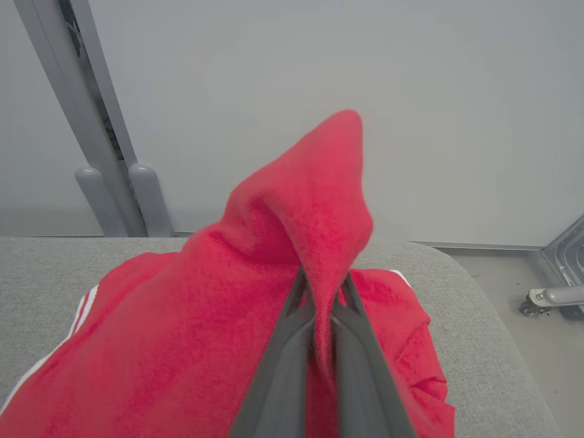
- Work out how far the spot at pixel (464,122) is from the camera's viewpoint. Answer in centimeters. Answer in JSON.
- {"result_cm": 46.8}
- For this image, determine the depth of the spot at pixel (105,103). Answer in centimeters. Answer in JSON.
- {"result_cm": 42.8}
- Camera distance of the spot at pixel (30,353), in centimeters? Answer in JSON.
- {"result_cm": 17.2}
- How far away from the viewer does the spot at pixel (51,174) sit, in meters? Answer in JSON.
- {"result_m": 0.486}
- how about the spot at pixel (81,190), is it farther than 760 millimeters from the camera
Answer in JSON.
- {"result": false}
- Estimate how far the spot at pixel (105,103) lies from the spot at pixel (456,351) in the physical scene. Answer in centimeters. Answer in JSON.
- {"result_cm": 49.9}
